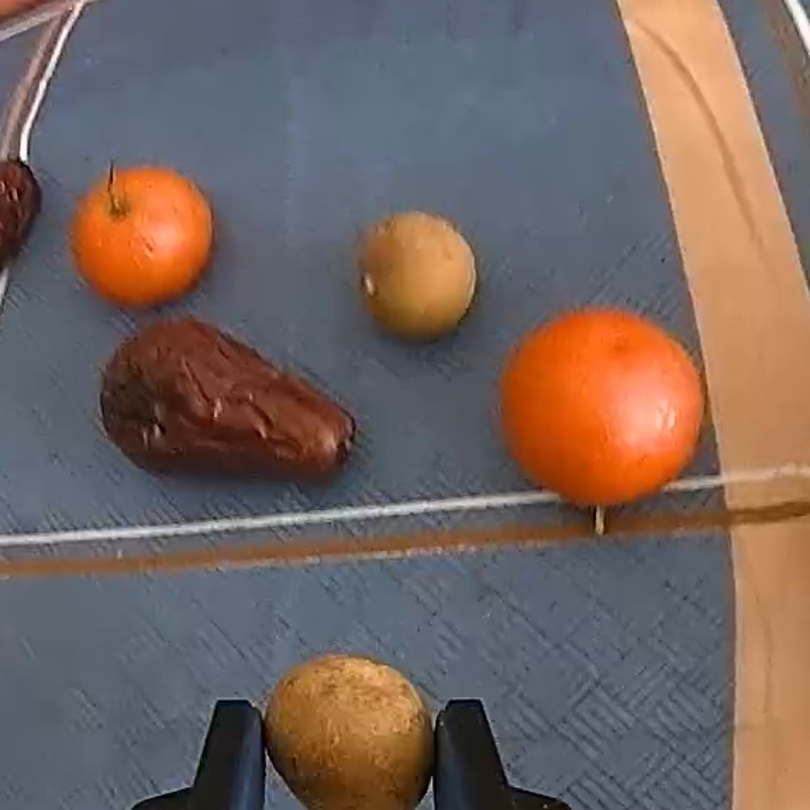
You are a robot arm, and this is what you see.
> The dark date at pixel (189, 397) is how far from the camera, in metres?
The dark date at pixel (189, 397) sits about 0.172 m away.
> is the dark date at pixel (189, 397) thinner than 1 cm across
No.
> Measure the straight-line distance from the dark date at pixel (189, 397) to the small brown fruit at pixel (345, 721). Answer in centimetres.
Close to 8.3 cm.
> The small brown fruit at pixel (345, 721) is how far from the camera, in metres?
Somewhere near 0.113 m.
